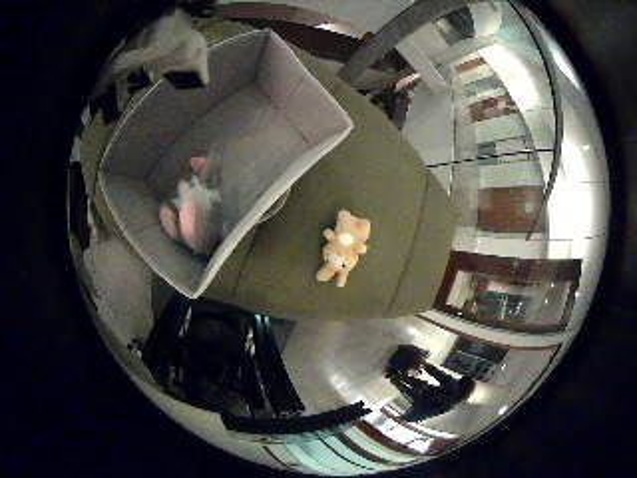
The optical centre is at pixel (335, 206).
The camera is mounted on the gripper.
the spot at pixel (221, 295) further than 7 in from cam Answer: yep
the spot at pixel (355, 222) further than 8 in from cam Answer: yep
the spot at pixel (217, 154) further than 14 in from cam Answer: nope
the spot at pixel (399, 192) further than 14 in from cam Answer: yep
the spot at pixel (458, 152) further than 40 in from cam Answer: yep
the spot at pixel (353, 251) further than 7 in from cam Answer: yep
